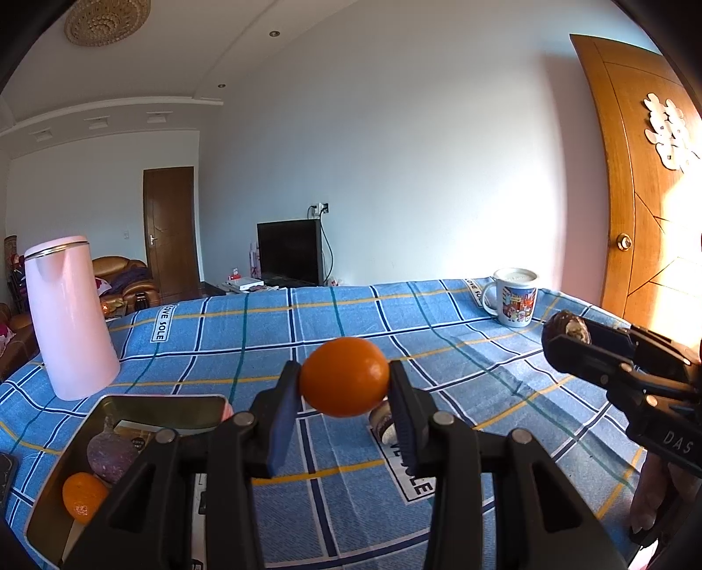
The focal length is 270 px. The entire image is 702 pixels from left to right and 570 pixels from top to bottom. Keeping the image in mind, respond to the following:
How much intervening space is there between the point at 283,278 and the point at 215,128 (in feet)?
9.137

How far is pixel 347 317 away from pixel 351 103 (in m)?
1.608

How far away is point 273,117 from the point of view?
197.6 centimetres

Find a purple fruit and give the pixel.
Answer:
[112,453]

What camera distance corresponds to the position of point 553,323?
11.8cm

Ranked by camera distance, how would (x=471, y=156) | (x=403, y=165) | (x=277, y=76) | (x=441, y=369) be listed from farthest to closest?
(x=277, y=76), (x=403, y=165), (x=471, y=156), (x=441, y=369)

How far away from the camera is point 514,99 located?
769mm

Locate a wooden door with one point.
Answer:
(635, 197)

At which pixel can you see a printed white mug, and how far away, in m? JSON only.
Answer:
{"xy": [513, 297], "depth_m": 0.420}

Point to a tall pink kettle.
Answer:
(68, 317)

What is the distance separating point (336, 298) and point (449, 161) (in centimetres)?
107.5

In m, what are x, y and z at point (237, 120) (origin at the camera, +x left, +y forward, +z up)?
(1.242, 2.436, 2.098)

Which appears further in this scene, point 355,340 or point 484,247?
point 484,247

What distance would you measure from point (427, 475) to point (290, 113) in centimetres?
241.6

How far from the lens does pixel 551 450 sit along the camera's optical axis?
15.8cm

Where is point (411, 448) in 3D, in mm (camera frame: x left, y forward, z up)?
(-21, 71, -45)

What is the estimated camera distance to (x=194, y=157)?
3.460 meters

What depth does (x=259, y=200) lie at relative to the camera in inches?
93.21

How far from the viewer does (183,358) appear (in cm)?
34.7

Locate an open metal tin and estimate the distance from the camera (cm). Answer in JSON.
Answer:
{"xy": [162, 405], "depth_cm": 19.5}

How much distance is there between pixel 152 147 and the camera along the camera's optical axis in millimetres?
2877

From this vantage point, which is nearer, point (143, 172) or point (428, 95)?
point (428, 95)
